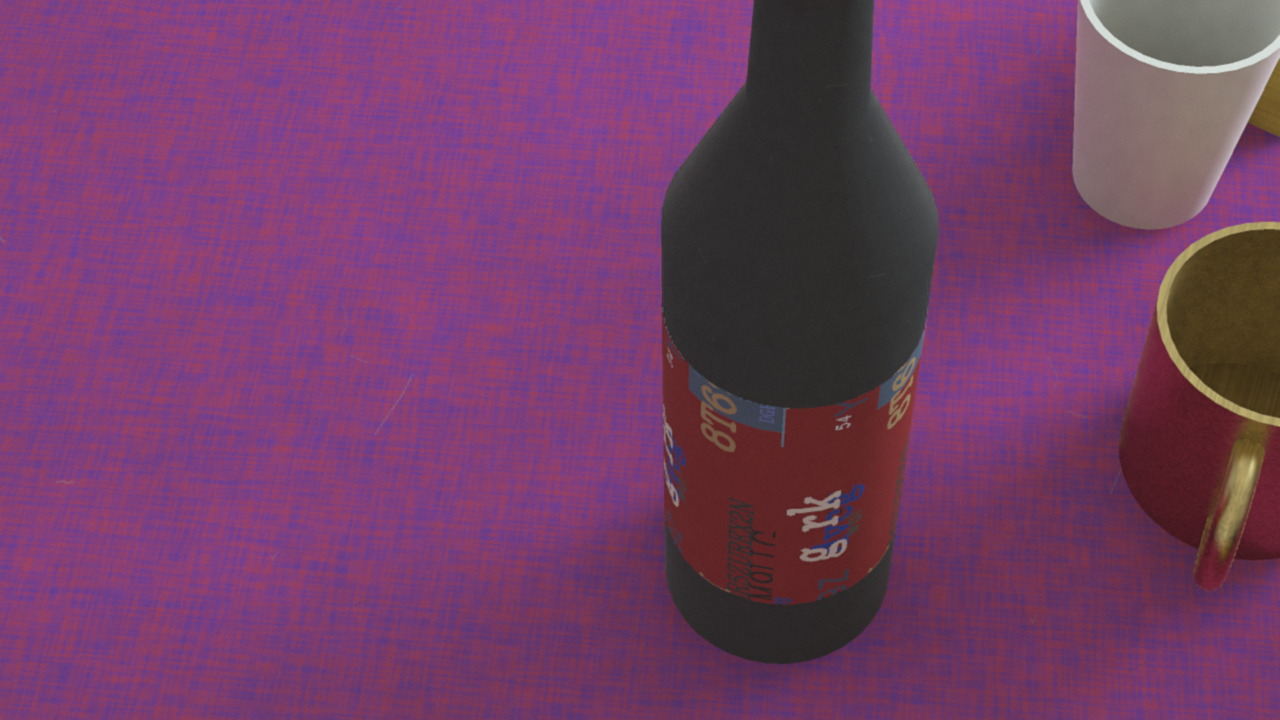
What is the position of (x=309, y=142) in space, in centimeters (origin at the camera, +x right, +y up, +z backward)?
(-12.8, 8.4, -90.1)

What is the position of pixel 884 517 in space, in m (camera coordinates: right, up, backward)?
(0.076, -0.049, -0.720)

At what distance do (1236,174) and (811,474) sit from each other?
295 mm

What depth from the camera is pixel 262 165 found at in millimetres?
894

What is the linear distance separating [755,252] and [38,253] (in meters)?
0.368

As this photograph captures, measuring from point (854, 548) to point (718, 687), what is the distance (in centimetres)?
7.8

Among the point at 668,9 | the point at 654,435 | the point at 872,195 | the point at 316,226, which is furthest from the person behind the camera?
the point at 668,9

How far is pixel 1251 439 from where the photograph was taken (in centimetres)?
73.1

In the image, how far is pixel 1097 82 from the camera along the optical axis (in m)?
0.816

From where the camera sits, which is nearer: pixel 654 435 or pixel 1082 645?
pixel 1082 645

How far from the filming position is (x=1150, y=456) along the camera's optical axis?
778mm

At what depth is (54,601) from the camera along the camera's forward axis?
78.5 centimetres

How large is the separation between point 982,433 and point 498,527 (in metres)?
0.173

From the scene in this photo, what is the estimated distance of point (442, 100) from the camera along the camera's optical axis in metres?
0.912

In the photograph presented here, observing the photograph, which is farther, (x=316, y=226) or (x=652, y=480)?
(x=316, y=226)

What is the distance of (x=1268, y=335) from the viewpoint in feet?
2.665

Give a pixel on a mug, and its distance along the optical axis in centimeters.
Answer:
(1199, 427), 74.2 centimeters

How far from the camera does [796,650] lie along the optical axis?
2.493 ft
